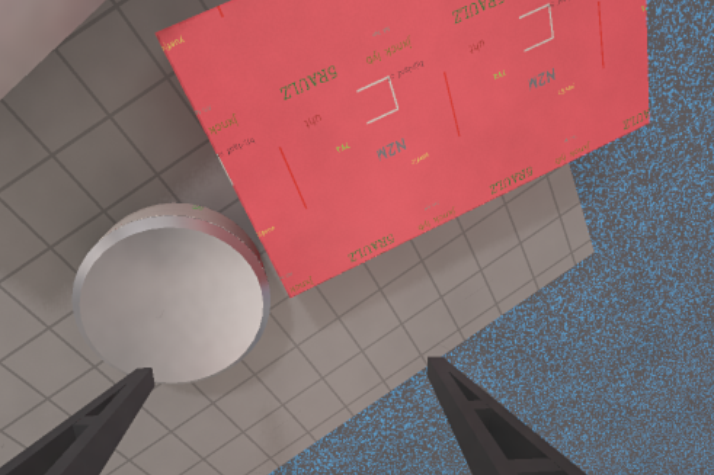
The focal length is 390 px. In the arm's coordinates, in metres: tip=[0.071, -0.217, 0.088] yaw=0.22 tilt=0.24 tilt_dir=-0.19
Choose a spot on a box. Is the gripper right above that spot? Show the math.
Box: pixel (418, 79)
Spot straight below the gripper: (266, 283)
Offset right in the picture ≈ 0.065 m
Offset up in the picture ≈ 0.086 m
Picture right, in the arm's axes = (cos(yaw), sin(yaw)) = (cos(0.22), sin(0.22)) = (0.976, 0.218)
Picture up, in the arm's axes = (-sin(yaw), cos(yaw)) = (-0.218, 0.976)
Move = offset right × picture right + offset up × picture up = 0.065 × (0.976, 0.218) + 0.086 × (-0.218, 0.976) = (0.045, 0.098) m
New position = tip + move = (0.071, -0.217) + (0.045, 0.098) = (0.116, -0.119) m
Distance to move = √(0.045² + 0.098²) = 0.108 m
Lined up (within 0.02 m)? 0.108 ≥ 0.02, so no
